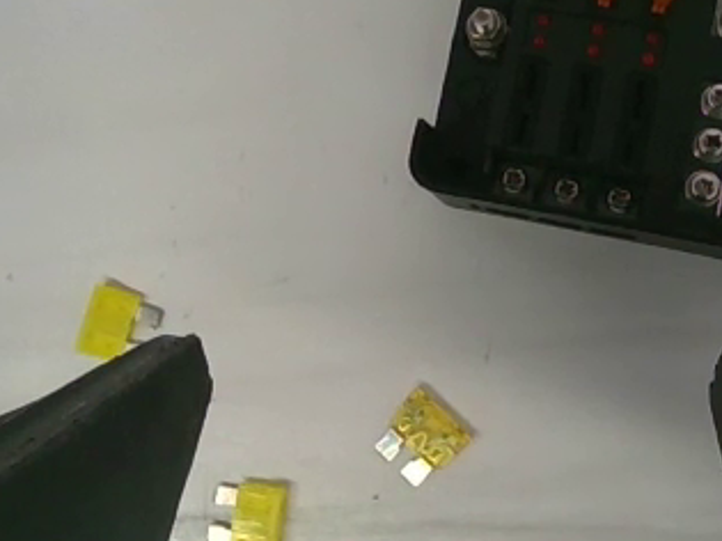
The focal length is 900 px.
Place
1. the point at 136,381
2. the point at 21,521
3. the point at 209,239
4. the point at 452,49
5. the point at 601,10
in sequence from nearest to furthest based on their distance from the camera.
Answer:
the point at 21,521 → the point at 136,381 → the point at 601,10 → the point at 452,49 → the point at 209,239

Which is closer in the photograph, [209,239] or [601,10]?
[601,10]

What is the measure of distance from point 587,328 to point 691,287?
1.08 inches

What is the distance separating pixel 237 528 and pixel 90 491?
132 mm

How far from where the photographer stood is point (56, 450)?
0.333 ft

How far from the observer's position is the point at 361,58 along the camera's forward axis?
0.239 meters

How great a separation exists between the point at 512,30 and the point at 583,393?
0.293 ft

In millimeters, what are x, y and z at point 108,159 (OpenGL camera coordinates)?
(-68, 30, -255)

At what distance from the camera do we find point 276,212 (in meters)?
0.242

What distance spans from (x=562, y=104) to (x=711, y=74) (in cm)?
3.4

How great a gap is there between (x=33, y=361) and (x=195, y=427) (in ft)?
0.397

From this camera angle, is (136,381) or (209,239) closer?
(136,381)

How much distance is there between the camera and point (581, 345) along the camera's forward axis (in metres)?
0.220

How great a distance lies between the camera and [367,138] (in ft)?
0.778

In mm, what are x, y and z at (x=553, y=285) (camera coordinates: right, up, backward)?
(49, -4, -223)

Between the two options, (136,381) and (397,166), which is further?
(397,166)

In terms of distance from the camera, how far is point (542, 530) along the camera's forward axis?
220 mm

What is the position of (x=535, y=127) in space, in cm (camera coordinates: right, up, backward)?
(4.0, 3.3, -20.3)

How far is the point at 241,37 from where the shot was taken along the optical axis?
0.812ft

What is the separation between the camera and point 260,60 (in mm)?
246

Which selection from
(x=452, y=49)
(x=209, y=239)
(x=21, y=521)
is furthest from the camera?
(x=209, y=239)

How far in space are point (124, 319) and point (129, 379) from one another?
129mm

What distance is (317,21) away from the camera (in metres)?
0.243
